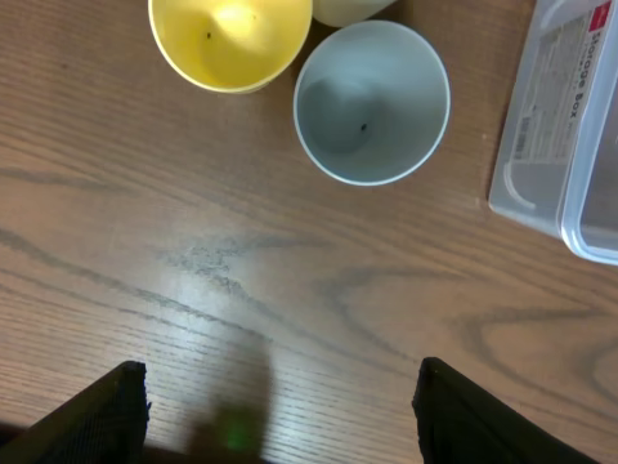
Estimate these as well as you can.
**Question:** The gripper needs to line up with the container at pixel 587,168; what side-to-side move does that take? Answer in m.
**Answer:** Right 0.152 m.

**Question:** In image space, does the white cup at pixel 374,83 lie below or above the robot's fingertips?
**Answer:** Above.

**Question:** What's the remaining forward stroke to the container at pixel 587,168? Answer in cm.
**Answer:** 12.2 cm.

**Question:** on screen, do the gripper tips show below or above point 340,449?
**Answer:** Above.

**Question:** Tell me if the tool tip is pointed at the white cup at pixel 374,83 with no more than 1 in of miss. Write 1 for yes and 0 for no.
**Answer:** 0

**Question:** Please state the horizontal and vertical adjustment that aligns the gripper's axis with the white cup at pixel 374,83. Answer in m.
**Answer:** Right 0.066 m; up 0.040 m.

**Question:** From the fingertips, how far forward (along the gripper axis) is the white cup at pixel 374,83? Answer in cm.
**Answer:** 21.3 cm.

